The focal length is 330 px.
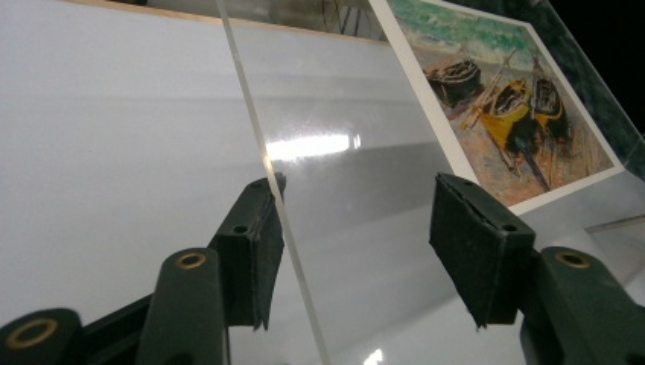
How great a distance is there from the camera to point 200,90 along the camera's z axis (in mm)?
236

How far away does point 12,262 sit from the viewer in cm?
12.4

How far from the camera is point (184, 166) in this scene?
0.606 feet

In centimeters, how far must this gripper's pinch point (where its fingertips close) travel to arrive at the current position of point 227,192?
9.3

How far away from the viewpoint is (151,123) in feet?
0.648

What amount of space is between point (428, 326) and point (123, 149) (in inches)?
7.33

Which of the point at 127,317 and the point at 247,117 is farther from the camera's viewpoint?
the point at 247,117

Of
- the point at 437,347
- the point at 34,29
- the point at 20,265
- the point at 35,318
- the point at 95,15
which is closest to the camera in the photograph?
the point at 35,318

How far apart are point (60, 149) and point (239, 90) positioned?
12.4 cm

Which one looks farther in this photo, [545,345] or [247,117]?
[247,117]

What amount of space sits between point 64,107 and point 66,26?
0.305ft

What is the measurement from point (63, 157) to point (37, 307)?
77 mm

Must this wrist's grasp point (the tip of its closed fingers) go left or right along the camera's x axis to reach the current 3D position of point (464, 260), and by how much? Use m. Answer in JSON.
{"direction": "right", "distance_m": 0.026}

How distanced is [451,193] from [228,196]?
0.412ft

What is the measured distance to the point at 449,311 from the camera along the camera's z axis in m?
0.180

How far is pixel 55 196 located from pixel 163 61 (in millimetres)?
137

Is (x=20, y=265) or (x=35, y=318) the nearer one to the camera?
(x=35, y=318)

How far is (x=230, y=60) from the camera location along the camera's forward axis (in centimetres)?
28.0

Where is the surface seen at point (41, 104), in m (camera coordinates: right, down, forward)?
(-0.153, -0.043, 0.178)

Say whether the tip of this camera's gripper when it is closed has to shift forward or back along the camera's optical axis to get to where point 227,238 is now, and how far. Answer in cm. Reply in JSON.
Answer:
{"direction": "back", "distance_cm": 4.2}

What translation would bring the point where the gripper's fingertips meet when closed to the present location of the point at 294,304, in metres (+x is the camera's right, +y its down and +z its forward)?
(-0.022, 0.048, 0.035)

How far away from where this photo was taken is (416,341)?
16.1 cm

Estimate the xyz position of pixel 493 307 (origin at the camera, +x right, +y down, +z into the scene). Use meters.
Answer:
(0.037, 0.027, 0.072)

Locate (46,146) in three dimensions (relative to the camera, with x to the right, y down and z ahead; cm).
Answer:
(-13.7, -1.8, 16.2)

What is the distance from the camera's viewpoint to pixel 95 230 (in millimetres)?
143

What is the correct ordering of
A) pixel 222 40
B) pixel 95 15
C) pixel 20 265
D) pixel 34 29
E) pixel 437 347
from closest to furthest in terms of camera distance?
pixel 20 265 → pixel 437 347 → pixel 34 29 → pixel 95 15 → pixel 222 40

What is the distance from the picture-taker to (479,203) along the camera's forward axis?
8.3cm
